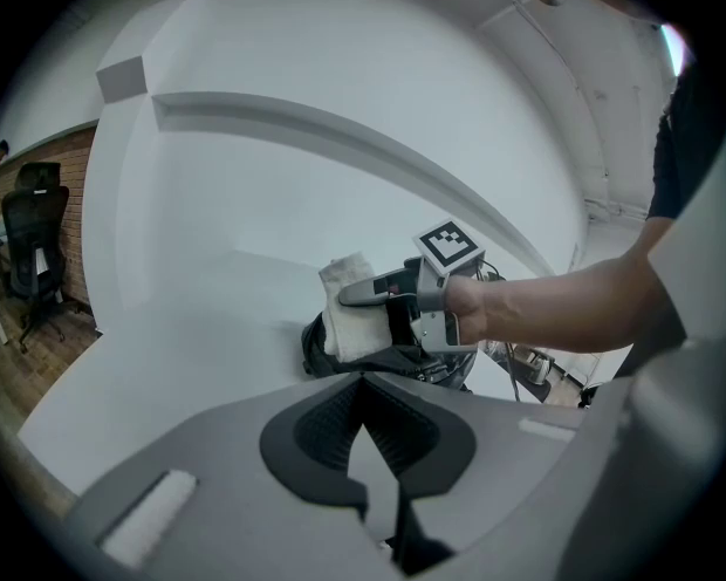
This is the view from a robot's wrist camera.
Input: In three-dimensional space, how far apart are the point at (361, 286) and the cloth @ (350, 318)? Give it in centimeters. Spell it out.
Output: five centimetres
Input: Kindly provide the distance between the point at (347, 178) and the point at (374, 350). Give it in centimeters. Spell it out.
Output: eighty-nine centimetres
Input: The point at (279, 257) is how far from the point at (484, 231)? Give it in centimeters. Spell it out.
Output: one hundred forty-five centimetres
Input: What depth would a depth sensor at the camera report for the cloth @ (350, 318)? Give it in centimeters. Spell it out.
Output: twenty-four centimetres
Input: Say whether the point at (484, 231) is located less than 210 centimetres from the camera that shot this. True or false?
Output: true
